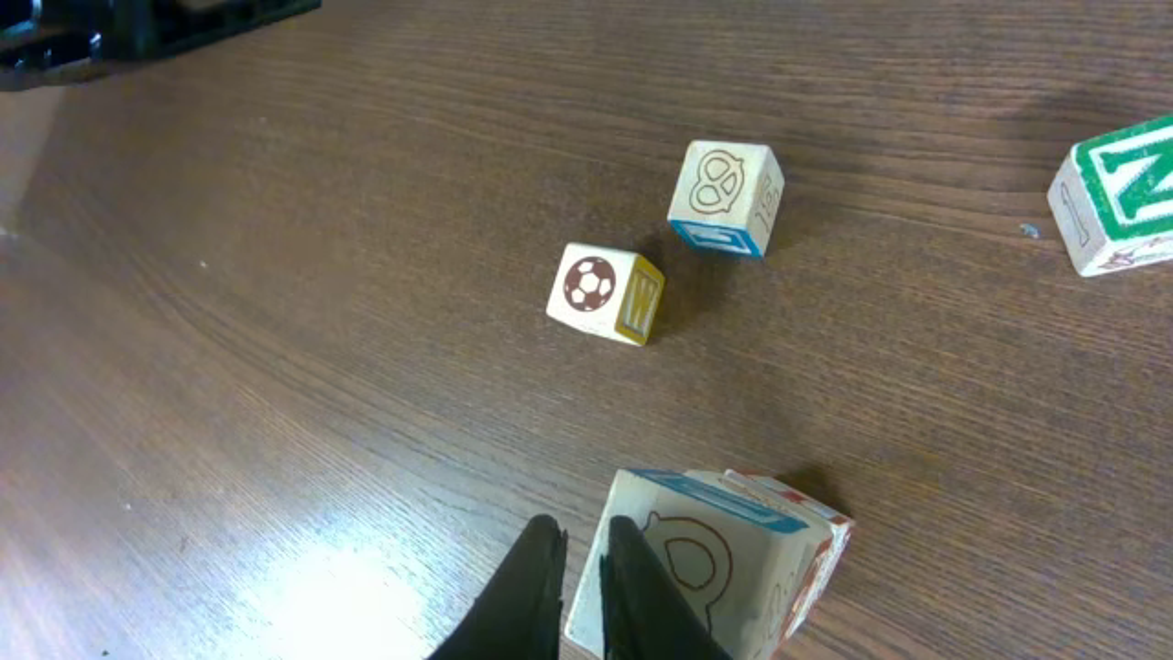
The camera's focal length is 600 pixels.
Check this for me: is the yellow-faced cube located at 609,283 wider than 7cm?
Answer: Nope
Image-space vertical direction of the blue-faced cube located at 730,182 relative to the yellow-faced cube located at 609,283: up or down?
Answer: up
